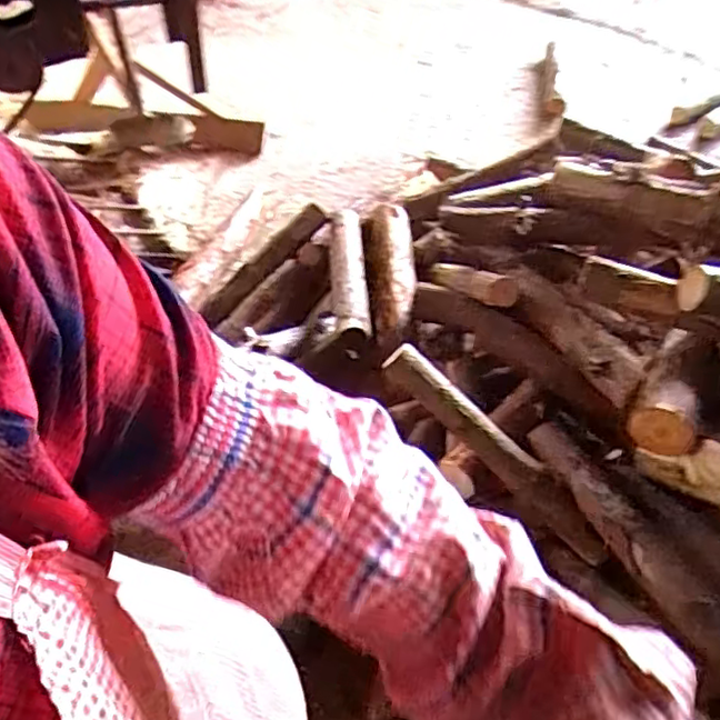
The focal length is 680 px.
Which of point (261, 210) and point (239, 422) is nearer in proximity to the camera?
point (239, 422)

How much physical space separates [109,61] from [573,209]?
1686 millimetres

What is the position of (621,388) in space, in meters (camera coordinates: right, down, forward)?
(0.469, 0.051, 1.218)

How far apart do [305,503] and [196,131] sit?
2.58 m

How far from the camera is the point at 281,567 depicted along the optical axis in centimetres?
29.0

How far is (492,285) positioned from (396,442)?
116.3 centimetres

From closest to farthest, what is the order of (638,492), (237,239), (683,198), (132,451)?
(132,451), (638,492), (683,198), (237,239)

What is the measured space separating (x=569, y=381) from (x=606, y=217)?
1.317 feet

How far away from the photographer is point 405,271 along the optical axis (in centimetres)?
184.1

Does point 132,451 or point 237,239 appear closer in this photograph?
point 132,451

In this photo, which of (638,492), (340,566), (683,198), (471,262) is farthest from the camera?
(471,262)

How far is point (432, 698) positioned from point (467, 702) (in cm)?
1.6

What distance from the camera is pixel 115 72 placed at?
2.32 m

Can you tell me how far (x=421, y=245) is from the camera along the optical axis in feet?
6.17

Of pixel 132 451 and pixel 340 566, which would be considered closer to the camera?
pixel 132 451

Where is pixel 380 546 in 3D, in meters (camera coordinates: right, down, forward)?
(0.009, 0.080, 0.293)

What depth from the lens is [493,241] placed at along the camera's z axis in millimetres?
1552

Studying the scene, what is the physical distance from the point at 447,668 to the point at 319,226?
5.816ft

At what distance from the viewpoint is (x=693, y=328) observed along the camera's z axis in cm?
114.3

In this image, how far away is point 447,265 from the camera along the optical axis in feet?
5.93

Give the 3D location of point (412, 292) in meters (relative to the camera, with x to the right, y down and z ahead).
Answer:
(0.132, -0.169, 1.704)

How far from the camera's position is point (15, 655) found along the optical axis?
0.656ft

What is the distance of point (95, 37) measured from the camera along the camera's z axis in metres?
2.25
